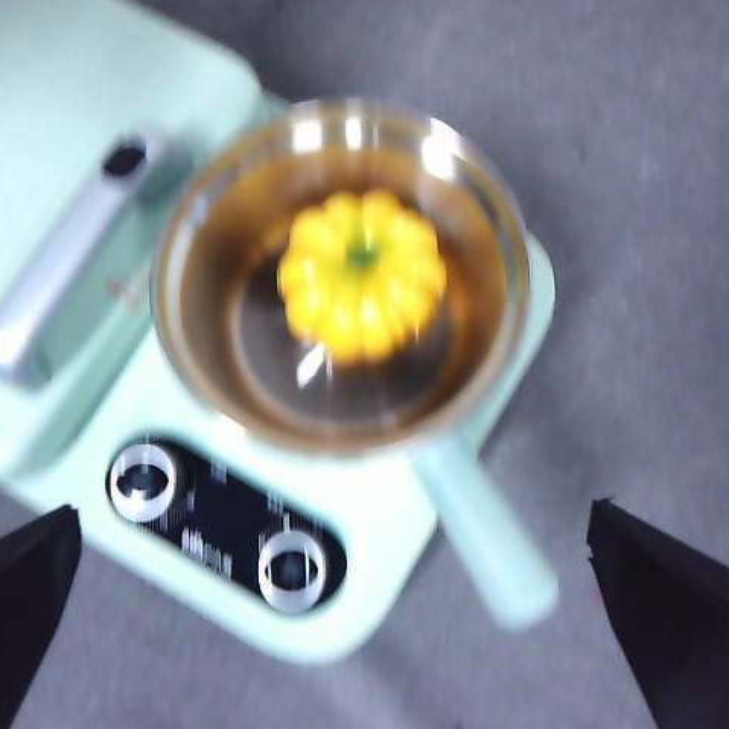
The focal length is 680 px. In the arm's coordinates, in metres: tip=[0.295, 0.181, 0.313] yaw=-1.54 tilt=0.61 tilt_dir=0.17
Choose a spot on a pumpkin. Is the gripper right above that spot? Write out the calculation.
Pumpkin: at (362, 273)
Going straight down, the gripper lands at: (374, 525)
Error right in the image ≈ -0.003 m
Error up in the image ≈ 0.112 m
Image right, in the arm's axes = (cos(yaw), sin(yaw)) = (cos(-1.54), sin(-1.54)) = (0.031, -1.000)
Image up, in the arm's axes = (-sin(yaw), cos(yaw)) = (1.000, 0.031)
Move = error right × image right + error up × image up = -0.003 × (0.031, -1.000) + 0.112 × (1.000, 0.031) = (0.112, 0.006) m
Goal = tip + move = (0.295, 0.181) + (0.112, 0.006) = (0.407, 0.187) m
Distance to move = √(0.112² + 0.006²) = 0.112 m
Lined up (within 0.02 m)? 0.112 ≥ 0.02, so no
